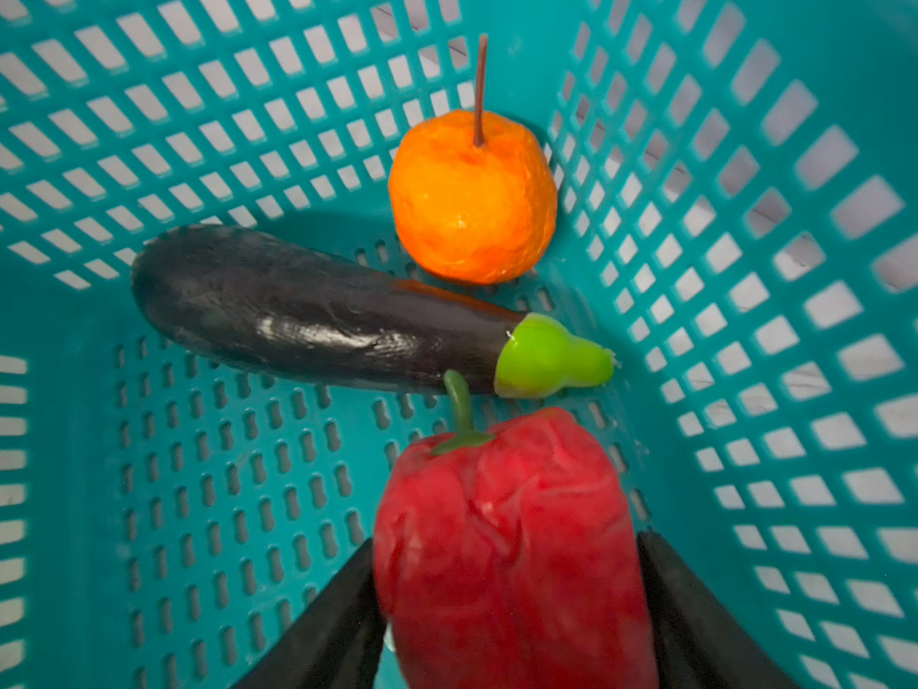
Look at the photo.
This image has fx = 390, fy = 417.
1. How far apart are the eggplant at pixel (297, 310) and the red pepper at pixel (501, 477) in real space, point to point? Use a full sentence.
As the crow flies, the eggplant to the red pepper is 80 mm.
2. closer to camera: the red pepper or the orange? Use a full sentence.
Out of the red pepper and the orange, closest to the camera is the red pepper.
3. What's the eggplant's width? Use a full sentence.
Width-wise, the eggplant comes in at 36 mm.
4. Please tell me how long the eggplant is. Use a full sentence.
The estimated length of the eggplant is 140 mm.
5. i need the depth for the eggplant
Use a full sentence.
The estimated depth of the eggplant from the camera is 116 mm.
